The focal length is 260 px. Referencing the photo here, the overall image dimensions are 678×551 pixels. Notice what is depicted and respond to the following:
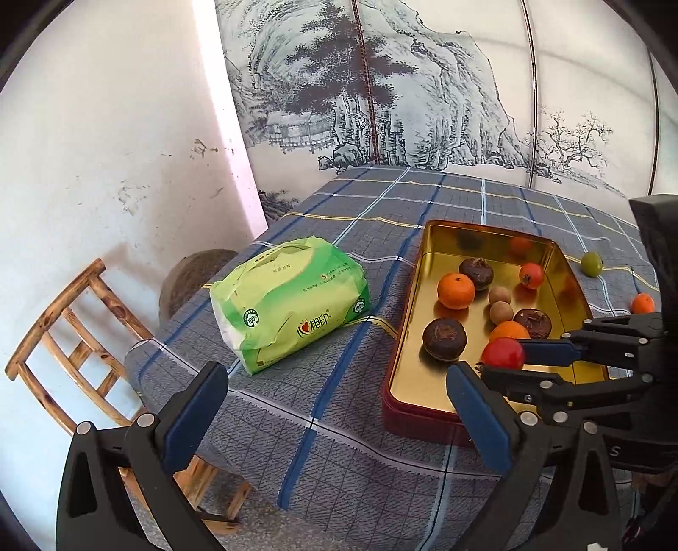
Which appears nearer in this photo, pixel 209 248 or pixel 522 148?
pixel 522 148

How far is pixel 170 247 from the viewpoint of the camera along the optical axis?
0.756 metres

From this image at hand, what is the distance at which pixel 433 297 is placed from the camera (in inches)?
10.41

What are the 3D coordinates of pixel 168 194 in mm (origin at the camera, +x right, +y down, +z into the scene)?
(-566, -313, 697)

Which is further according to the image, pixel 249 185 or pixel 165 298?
pixel 249 185

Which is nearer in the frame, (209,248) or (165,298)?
(165,298)

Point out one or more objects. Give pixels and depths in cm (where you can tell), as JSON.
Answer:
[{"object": "green fruit", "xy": [591, 264]}, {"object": "green tissue pack", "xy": [288, 303], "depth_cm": 21.0}, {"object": "red fruit", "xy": [503, 354], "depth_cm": 14.0}, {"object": "checked tablecloth", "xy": [339, 424], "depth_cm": 16.4}, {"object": "tray", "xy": [407, 331]}, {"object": "wooden chair", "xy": [72, 339]}]

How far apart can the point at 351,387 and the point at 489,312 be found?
0.161 metres

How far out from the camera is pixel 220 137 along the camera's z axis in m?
0.818

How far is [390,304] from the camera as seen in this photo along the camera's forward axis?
0.252 m

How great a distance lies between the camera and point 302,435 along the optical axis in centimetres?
16.2

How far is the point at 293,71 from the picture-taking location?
602 millimetres

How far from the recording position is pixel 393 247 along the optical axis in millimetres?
345

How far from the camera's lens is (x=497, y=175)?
0.626m

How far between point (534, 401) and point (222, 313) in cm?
24.1

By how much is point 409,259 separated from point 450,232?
63 millimetres

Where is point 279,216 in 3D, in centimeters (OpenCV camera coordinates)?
(-23.8, -29.2, 102.7)

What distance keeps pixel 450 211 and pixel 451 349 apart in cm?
31.3
